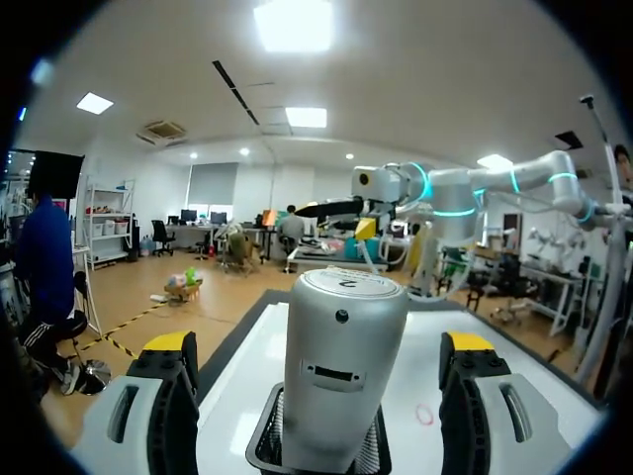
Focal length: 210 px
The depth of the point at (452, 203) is 0.38 metres.
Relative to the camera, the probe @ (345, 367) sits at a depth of 0.06 metres.
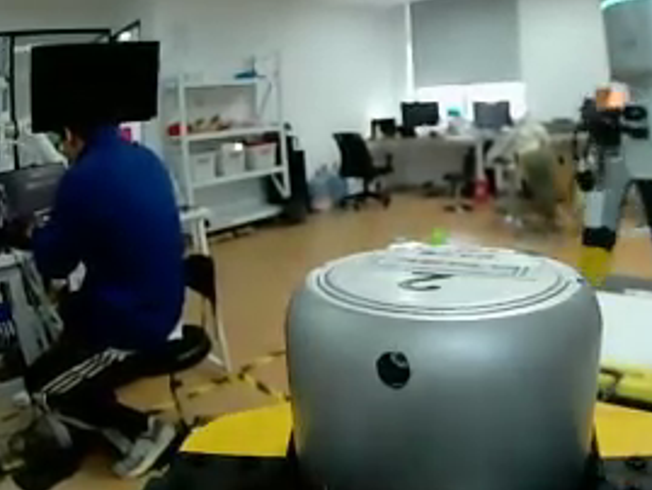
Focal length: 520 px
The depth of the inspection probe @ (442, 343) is 0.07 metres.
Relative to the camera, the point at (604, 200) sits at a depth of 0.42 metres.
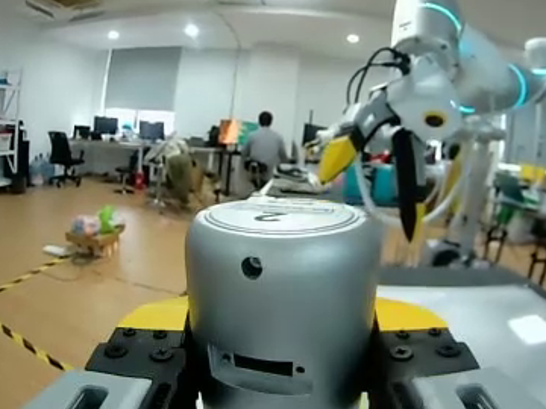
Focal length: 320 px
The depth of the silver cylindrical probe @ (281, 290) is 0.07 metres.
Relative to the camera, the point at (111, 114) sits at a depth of 4.82 metres.
